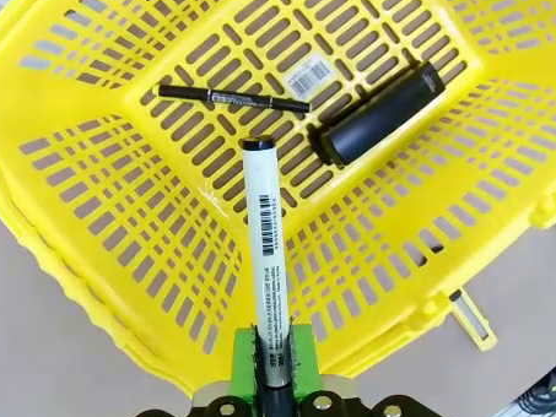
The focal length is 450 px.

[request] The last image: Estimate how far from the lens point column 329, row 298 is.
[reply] Depth: 27.7 centimetres.
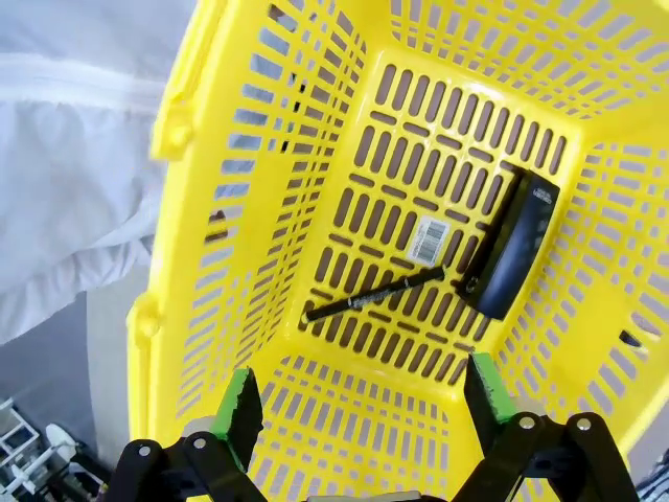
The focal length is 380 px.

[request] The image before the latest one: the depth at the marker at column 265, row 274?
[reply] 13.3 centimetres from the camera.
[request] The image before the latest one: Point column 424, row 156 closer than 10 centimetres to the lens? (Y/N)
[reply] N
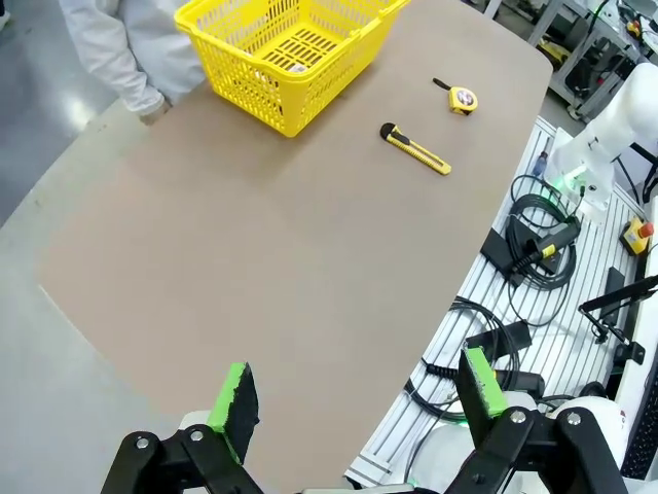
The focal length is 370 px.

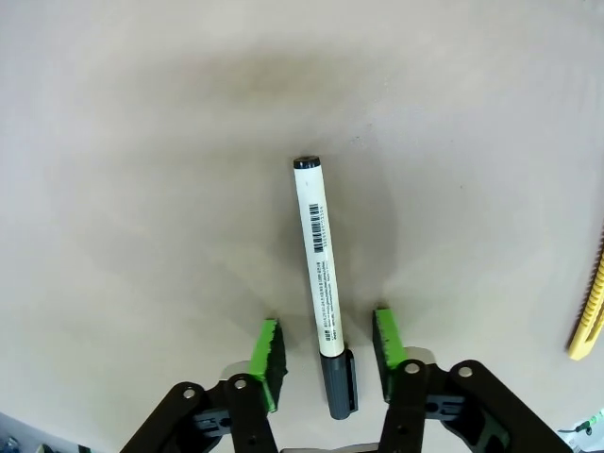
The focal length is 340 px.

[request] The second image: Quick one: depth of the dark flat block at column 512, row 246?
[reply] Maybe 25.0 centimetres.
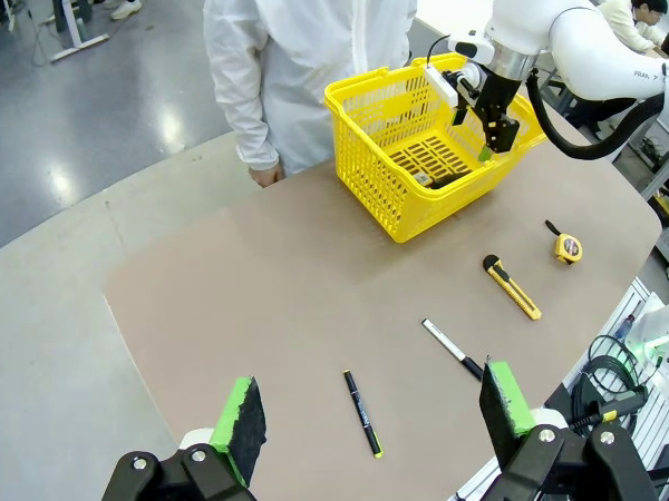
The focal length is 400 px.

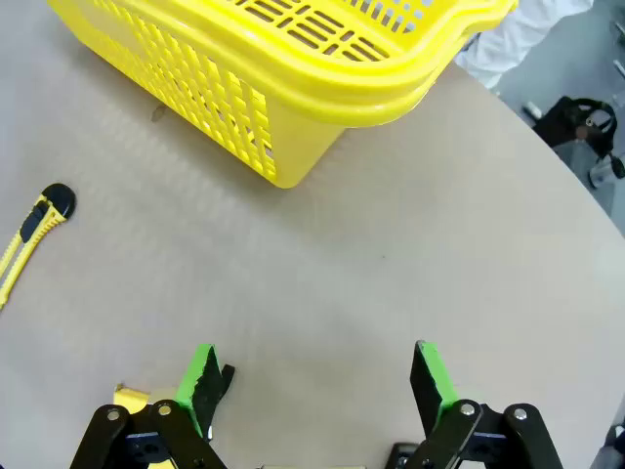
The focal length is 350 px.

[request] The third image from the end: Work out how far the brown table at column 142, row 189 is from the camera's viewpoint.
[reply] Estimated at 13.0 centimetres.
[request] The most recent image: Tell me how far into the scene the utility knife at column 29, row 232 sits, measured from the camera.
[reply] 21.9 centimetres, roughly.
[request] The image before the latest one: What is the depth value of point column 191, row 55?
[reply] Maybe 238.7 centimetres.
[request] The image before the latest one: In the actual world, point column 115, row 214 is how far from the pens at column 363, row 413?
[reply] Looks like 161.0 centimetres.
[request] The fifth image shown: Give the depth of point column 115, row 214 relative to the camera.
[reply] It's about 168.2 centimetres away.
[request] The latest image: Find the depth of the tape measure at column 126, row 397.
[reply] Roughly 20.4 centimetres.
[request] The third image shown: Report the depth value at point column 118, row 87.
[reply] Point column 118, row 87 sits about 69.8 centimetres away.
